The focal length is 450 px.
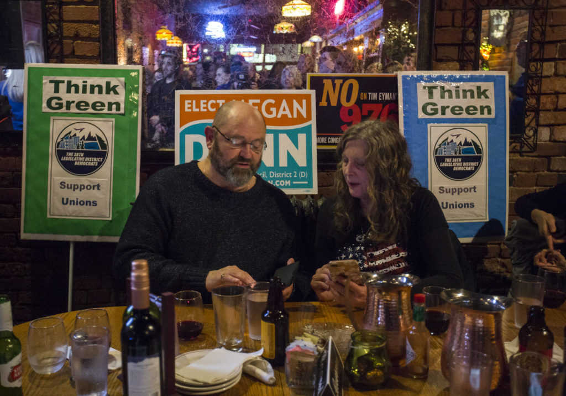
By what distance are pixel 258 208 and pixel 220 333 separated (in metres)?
0.91

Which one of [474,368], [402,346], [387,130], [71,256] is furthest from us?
[71,256]

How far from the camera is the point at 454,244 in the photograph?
1994 millimetres

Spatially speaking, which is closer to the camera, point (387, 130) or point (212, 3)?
point (387, 130)

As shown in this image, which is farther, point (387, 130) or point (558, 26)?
point (558, 26)

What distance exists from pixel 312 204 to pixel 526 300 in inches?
46.3

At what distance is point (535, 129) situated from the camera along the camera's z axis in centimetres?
302

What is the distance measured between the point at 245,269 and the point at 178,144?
3.42 ft

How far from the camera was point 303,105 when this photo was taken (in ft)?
8.91

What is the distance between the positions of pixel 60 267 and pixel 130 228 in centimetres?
147

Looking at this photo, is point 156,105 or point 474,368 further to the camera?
point 156,105

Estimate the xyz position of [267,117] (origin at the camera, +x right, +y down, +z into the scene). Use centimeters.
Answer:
(-10, -49, 270)

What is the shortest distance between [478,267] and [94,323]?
8.97 feet

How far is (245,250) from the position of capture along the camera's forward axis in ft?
6.43

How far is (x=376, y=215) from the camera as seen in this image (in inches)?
74.0

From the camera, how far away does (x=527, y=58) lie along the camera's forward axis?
2.95 metres

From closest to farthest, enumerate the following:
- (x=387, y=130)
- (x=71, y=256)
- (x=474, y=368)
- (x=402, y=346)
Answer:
1. (x=474, y=368)
2. (x=402, y=346)
3. (x=387, y=130)
4. (x=71, y=256)

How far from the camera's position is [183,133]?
2656 millimetres

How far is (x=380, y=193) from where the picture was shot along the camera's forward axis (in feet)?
6.23

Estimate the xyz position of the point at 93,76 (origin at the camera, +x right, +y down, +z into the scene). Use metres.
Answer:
(-1.11, -0.72, 2.62)

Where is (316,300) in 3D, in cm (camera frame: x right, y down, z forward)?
(15, 47, 203)

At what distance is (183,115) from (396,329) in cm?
199

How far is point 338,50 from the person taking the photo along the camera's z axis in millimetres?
2928
